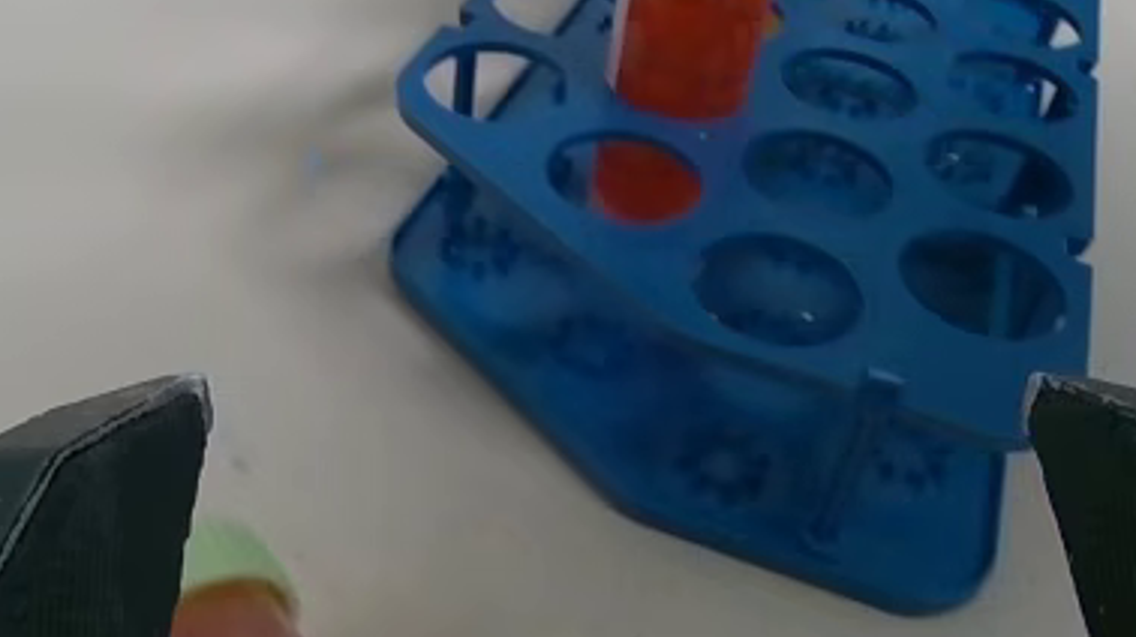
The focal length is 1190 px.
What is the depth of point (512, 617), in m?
0.20
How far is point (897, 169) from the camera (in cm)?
22.1
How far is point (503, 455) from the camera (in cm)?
22.0
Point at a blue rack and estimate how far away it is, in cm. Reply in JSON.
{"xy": [785, 371], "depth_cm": 18.1}
